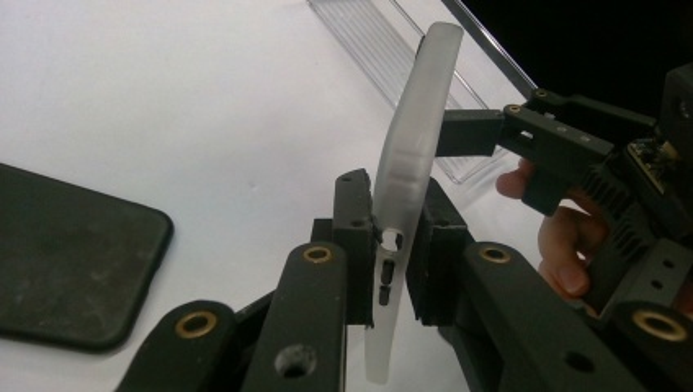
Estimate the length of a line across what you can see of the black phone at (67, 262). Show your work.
Physical size ≈ 7.6 cm
Opposite edges: (44, 340), (89, 189)
Size in pixels = √((89 - 44)² + (340 - 189)²) = 158 px
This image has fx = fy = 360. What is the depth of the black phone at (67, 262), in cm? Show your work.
Depth = focal length · physical size / size in pixels = 360 · 7.6 / 158 = 17.3 cm
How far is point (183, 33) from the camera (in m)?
0.284
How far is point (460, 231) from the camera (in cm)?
7.8
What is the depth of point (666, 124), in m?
0.147
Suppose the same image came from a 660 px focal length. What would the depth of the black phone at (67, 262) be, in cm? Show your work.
Depth = focal length · physical size / size in pixels = 660 · 7.6 / 158 = 31.7 cm
